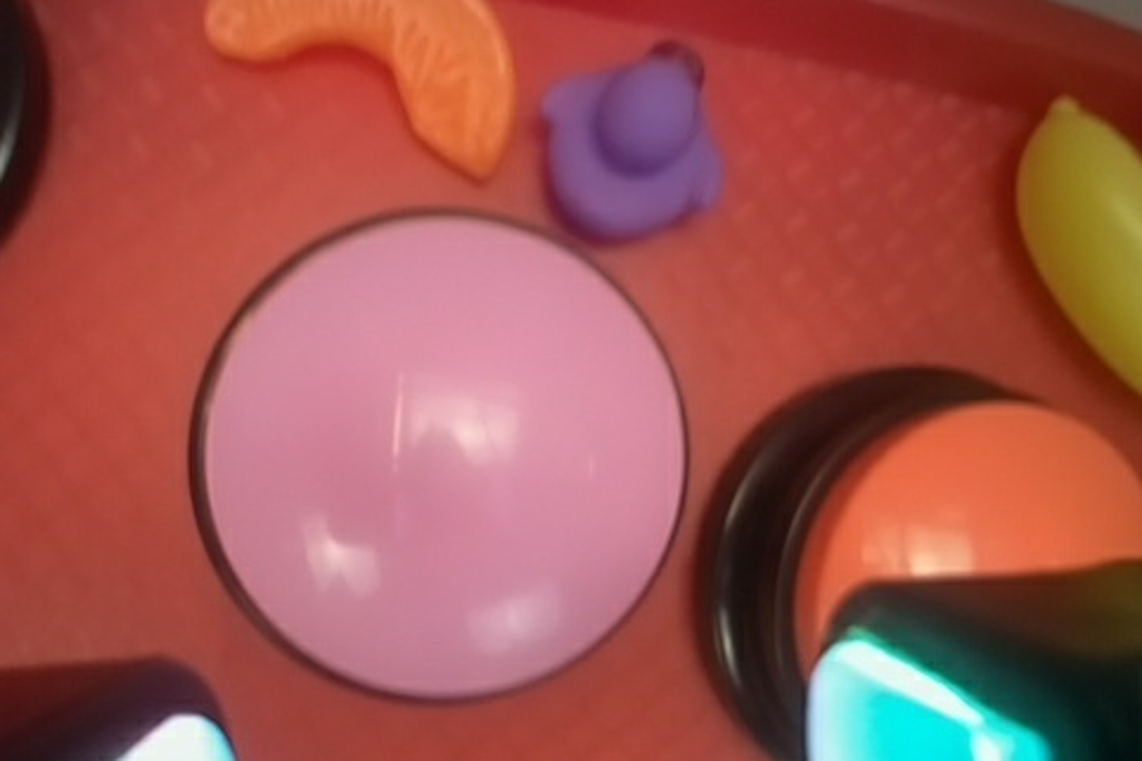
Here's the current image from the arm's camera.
In a smallest-to-largest lineup, would putting the pink button at (439, 451) before the purple duck be a mistake? Format: JSON
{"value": "yes"}
If the purple duck were laid flat and centered on top of the pink button at (439, 451), would it overhang the edges? Format: JSON
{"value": "no"}
If the picture were reflected across its vertical centre line, is the purple duck then to the left or right of the pink button at (439, 451)? Format: JSON
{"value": "left"}
Which way would you flick the purple duck, left or right from the camera's view, to widen its gap to the pink button at (439, 451)? Format: JSON
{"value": "right"}
If someone viewed this photo upside down, would the pink button at (439, 451) look lower than the purple duck to them? Format: JSON
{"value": "no"}
